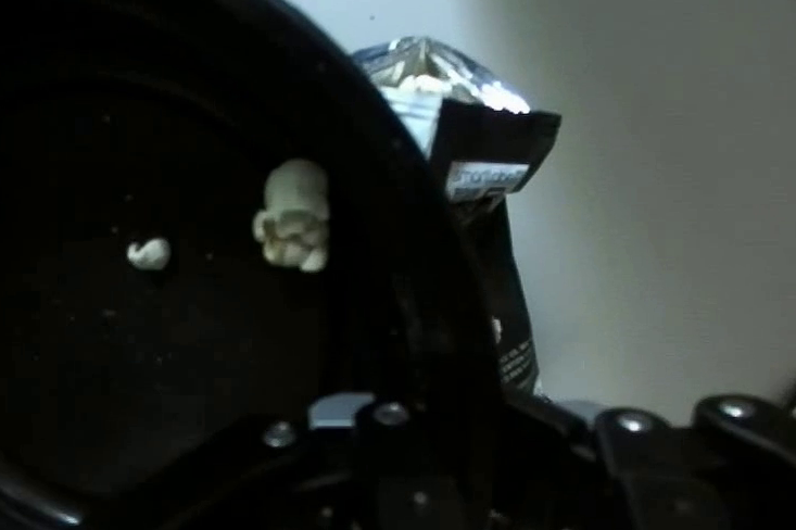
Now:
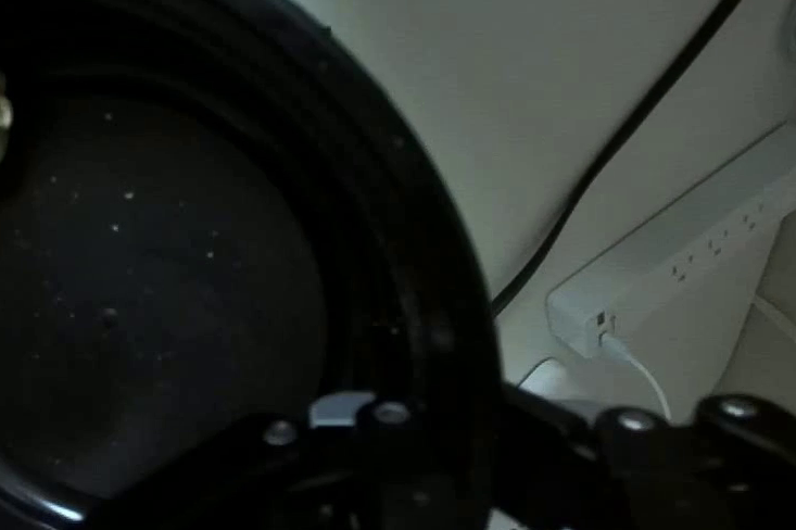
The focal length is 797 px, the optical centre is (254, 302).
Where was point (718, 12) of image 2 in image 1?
out of view
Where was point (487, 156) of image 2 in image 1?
[709, 312]
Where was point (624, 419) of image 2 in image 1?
on the gripper
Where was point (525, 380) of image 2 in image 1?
out of view
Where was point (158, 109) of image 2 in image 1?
moved
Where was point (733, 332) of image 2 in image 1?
out of view
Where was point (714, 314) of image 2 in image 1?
out of view
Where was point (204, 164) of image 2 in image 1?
moved
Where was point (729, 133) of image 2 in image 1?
out of view
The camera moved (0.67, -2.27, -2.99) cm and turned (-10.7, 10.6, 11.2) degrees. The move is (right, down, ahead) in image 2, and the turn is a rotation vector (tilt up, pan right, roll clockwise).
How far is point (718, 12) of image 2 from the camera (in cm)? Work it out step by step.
Match in image 1: out of view, so can't triangulate
Depth ≈ 43.8 cm
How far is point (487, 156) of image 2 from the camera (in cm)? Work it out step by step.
Match in image 1: (709, 312)
Lens distortion: small
Corrected for the turn = (709, 312) rotated by (10.7, -10.6, -11.2) degrees = (519, 97)
Disparity in y = 97 - 156 = -59 px
Pixels from centre = 97 - 302 = -205 px
Depth = (focal length · move down - pixels from centre · move ahead) / disparity = (797 · (-2.27) - (-205) · (-2.99)) / (-59) = (-1809.19 - 612.95) / (-59) = -2422.14 / (-59) = 41.1 cm
